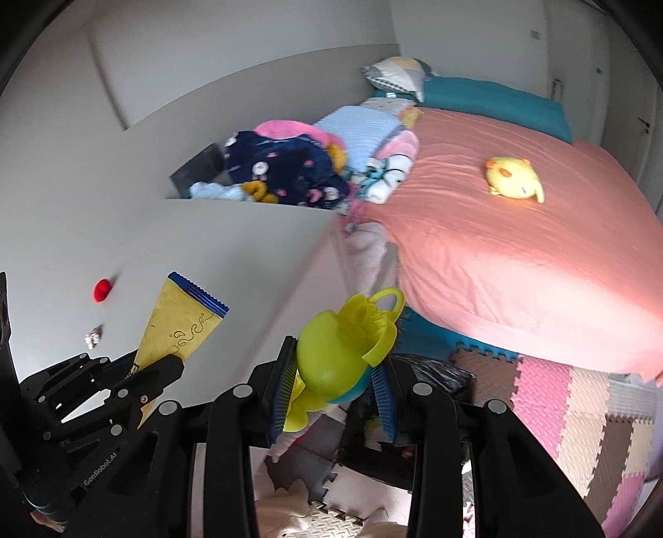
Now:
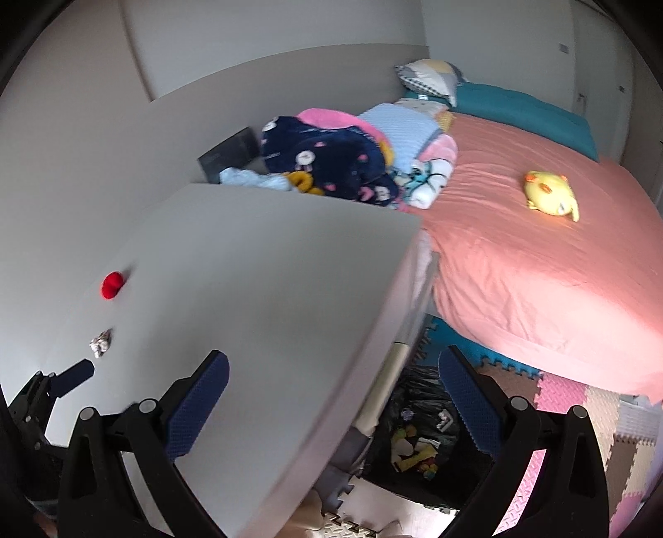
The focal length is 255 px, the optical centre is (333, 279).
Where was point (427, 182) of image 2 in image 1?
[382, 178]
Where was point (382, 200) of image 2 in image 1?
[331, 200]
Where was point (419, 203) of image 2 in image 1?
[375, 199]
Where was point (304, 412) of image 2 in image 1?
[225, 367]
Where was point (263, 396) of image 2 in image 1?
[201, 357]
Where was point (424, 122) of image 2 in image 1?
[384, 121]
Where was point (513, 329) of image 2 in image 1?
[481, 313]
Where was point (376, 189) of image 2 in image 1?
[325, 190]
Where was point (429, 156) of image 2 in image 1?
[387, 153]
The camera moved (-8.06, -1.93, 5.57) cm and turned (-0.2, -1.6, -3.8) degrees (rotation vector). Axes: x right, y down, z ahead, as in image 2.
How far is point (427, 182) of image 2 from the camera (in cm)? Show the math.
In image 1: (382, 178)
Lens distortion: too large to triangulate
Depth ≈ 66.0 cm
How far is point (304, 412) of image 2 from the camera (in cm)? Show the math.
In image 1: (225, 367)
Lens distortion: too large to triangulate
Depth ≈ 16.3 cm
